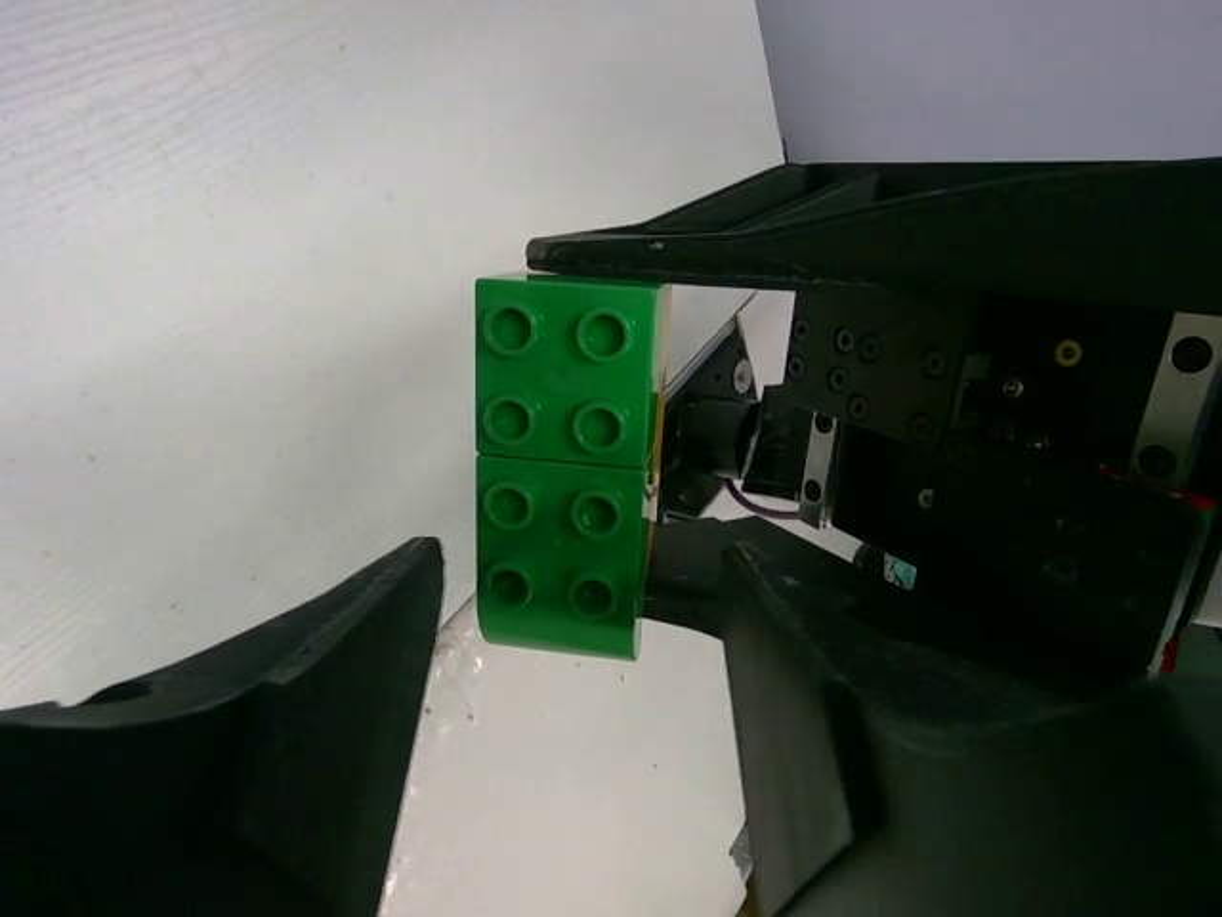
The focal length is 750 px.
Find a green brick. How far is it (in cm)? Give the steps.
Location: (569, 354)
Endpoints: (475, 362), (662, 378)
Span in pixels = √((662 - 475)² + (378 - 362)²) = 188 px
Real span ≈ 3.5 cm
Depth = focal length × real span / span in pixels = 750 × 3.5 / 188 = 14.0 cm
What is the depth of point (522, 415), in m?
0.140
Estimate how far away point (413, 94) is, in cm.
37.5
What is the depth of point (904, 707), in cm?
6.8
